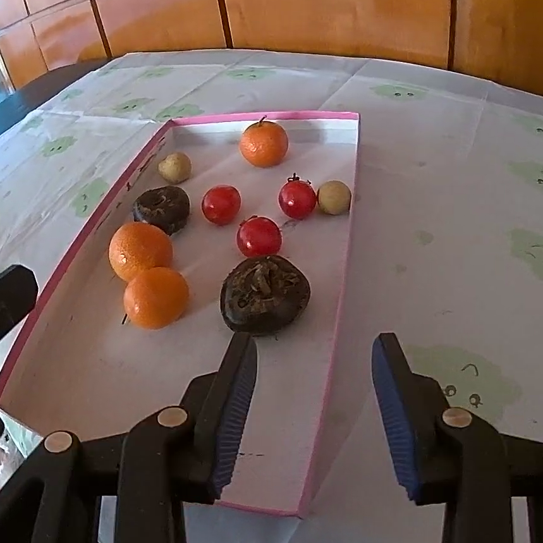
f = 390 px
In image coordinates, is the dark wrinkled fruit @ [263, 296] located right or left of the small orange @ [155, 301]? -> right
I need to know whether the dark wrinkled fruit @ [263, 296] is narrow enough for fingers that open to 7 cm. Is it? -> yes
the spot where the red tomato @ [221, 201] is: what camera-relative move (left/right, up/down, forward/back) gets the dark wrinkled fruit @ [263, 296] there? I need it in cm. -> left 3.8, then up 5.6, then forward 6.3
